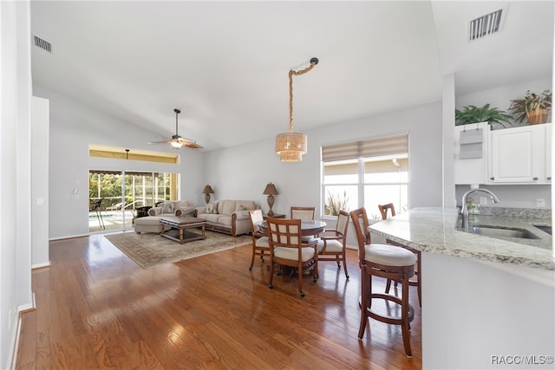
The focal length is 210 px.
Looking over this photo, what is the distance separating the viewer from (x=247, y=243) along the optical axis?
495 centimetres

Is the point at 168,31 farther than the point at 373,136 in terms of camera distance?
No

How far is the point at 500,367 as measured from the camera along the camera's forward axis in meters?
0.96

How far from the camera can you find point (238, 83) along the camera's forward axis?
155 inches

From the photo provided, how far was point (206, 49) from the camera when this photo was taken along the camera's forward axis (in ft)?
10.6

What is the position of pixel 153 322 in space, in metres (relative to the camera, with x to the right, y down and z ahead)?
(-1.19, 1.32, 2.05)

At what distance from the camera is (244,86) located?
3.99m

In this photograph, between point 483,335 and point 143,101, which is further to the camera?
point 143,101

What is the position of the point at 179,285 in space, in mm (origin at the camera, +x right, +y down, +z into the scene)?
(-1300, 1328, 2828)

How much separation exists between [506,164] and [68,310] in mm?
4982

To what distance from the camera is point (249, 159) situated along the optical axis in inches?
263

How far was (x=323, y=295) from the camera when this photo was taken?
2562mm

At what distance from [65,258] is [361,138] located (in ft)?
20.0

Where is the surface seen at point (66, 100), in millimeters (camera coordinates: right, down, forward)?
(-5515, -2220, 5594)

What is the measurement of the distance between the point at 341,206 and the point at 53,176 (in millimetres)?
7101

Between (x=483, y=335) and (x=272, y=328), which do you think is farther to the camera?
(x=272, y=328)

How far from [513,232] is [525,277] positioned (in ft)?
4.76

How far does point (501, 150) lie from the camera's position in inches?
93.8

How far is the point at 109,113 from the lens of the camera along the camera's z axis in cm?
620

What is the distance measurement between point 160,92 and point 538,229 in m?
6.12

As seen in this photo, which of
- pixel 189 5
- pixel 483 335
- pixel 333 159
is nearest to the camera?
pixel 483 335

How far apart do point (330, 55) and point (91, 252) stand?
563cm

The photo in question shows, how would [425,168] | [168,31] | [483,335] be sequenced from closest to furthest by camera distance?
[483,335], [168,31], [425,168]
